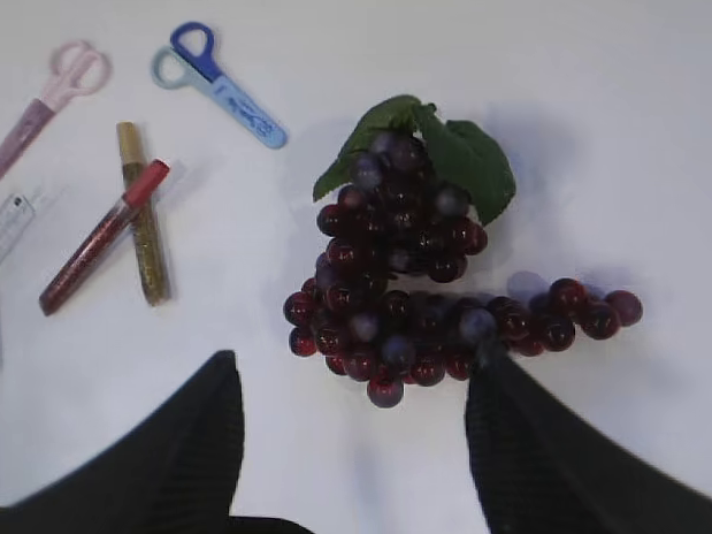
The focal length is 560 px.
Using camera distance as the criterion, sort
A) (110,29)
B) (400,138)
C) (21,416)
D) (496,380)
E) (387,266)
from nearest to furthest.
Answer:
(496,380) → (400,138) → (387,266) → (21,416) → (110,29)

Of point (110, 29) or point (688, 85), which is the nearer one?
point (688, 85)

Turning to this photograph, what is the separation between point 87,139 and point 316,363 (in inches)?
9.18

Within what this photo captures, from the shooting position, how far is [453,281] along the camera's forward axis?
1.076 ft

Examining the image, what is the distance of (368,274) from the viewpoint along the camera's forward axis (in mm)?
292

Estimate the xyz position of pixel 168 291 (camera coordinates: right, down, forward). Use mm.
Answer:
(-121, 16, 368)

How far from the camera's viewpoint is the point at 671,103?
0.319m

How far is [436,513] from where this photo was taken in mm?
311

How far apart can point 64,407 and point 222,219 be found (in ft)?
0.517

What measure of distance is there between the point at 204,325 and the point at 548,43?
275 millimetres

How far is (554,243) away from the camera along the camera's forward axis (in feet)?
1.048

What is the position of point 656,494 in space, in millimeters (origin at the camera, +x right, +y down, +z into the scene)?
(36, 27, 70)

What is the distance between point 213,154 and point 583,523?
0.351 meters

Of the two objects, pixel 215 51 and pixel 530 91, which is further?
pixel 215 51

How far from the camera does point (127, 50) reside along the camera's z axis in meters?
0.411

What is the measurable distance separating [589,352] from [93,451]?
0.992 ft

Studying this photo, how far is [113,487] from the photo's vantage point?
0.072 meters

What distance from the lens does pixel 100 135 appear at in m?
0.402

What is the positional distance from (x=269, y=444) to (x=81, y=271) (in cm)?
16.6

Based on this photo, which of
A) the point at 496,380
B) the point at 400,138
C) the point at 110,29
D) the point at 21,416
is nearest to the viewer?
the point at 496,380

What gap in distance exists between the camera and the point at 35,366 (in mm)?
380

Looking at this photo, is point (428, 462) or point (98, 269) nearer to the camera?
point (428, 462)

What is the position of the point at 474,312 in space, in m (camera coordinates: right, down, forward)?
(0.060, 0.023, 0.286)
